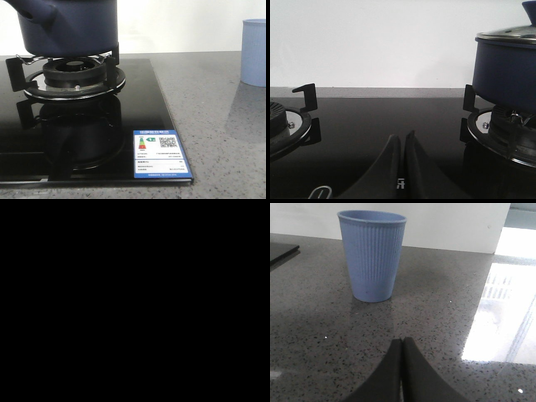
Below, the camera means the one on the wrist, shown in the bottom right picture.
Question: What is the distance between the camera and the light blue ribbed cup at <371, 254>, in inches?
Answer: 9.3 inches

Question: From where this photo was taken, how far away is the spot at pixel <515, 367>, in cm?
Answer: 20.1 centimeters

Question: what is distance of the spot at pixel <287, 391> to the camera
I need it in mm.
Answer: 157 millimeters

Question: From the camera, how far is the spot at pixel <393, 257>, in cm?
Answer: 25.1 centimeters

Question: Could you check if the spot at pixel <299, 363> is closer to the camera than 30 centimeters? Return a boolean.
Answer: true

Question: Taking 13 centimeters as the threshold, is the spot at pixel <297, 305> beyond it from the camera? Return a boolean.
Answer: true

